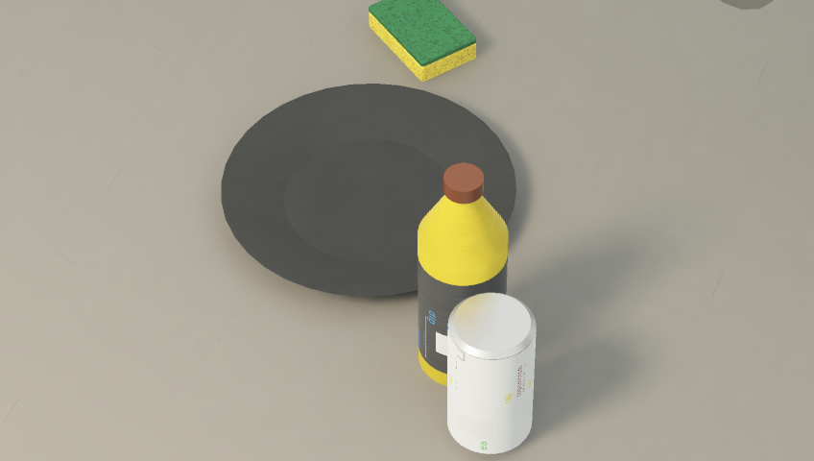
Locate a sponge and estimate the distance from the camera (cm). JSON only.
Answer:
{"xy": [422, 35], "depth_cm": 224.9}

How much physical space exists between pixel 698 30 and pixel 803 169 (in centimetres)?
19.2

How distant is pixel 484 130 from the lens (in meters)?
2.176

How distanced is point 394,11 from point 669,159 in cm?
28.9

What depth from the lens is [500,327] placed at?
1888 mm

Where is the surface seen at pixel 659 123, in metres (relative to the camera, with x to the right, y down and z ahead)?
(0.220, -0.093, 2.207)

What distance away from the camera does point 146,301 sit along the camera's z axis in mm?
2071

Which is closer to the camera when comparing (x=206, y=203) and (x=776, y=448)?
(x=776, y=448)

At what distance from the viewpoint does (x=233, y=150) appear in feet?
7.088

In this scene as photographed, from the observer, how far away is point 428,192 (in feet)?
7.042

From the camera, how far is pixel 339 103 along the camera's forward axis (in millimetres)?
2205

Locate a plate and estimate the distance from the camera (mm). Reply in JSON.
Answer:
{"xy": [354, 183], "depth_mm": 2154}

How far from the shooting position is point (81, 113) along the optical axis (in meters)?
2.220

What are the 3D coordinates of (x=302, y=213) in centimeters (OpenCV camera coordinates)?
(-8.8, -1.4, 213.1)

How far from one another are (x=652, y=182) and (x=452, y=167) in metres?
0.322

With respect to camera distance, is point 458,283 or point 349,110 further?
point 349,110

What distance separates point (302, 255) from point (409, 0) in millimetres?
309

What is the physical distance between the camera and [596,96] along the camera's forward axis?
2.230 m

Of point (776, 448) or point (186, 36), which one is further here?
point (186, 36)
